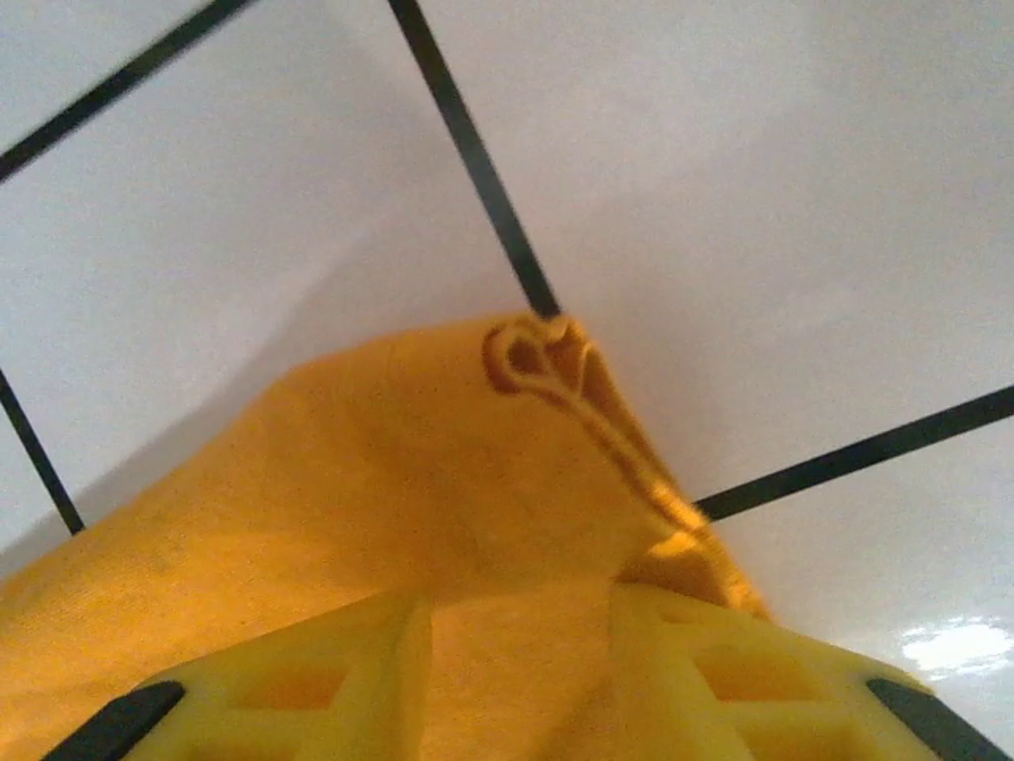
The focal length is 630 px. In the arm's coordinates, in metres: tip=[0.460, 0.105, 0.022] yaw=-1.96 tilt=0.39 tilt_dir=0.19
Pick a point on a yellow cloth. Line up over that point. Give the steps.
Yellow cloth: at (469, 463)
Where the gripper would land: (530, 594)
Offset right in the image ≈ -0.009 m
Offset up in the image ≈ 0.021 m
Image right, in the arm's axes = (cos(yaw), sin(yaw)) = (cos(-1.96), sin(-1.96)) = (-0.379, -0.925)
Image up, in the arm's axes = (-sin(yaw), cos(yaw)) = (0.925, -0.379)
Move = offset right * image right + offset up * image up = -0.009 * (-0.379, -0.925) + 0.021 * (0.925, -0.379) = (0.023, 0.000) m
Target = tip + move = (0.460, 0.105) + (0.023, 0.000) = (0.483, 0.105) m
Length of the move = sqrt(0.023^2 + 0.000^2) = 0.023 m
Already lined up (within 0.02 m)? 0.023 >= 0.02, so no
